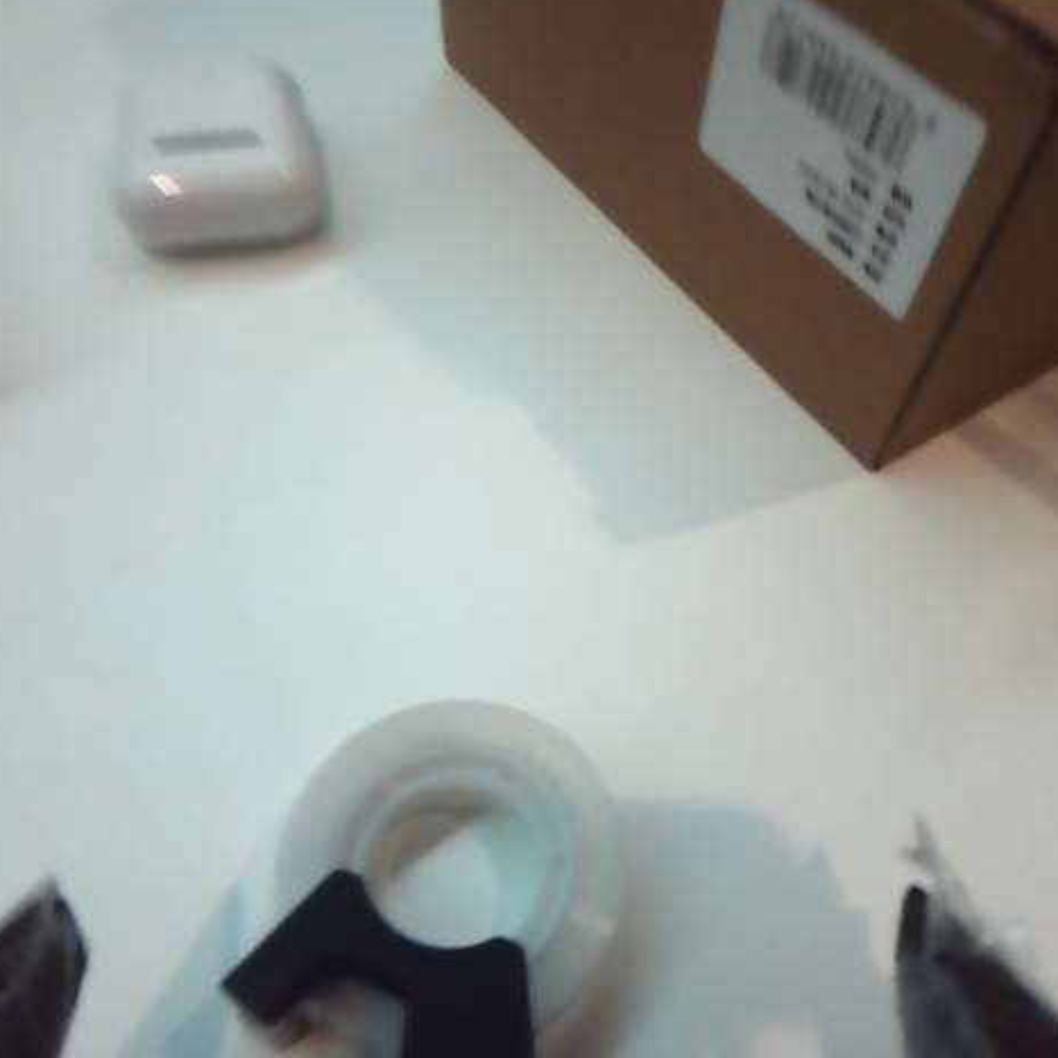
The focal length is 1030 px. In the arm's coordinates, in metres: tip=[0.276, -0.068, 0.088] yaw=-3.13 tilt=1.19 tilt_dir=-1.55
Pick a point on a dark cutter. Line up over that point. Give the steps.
Dark cutter: at (395, 979)
Where the gripper would land: (502, 1029)
Error right in the picture ≈ -0.013 m
Error up in the picture ≈ 0.005 m
Picture right, in the arm's axes = (cos(yaw), sin(yaw)) = (cos(-3.13), sin(-3.13)) = (-1.000, -0.012)
Picture up, in the arm's axes = (-sin(yaw), cos(yaw)) = (0.012, -1.000)
Move = error right × picture right + error up × picture up = -0.013 × (-1.000, -0.012) + 0.005 × (0.012, -1.000) = (0.013, -0.005) m
Target = tip + move = (0.276, -0.068) + (0.013, -0.005) = (0.289, -0.073) m
Length of the move = √(0.013² + (-0.005)²) = 0.014 m
Already lined up (within 0.02 m)? 0.014 < 0.02, so yes
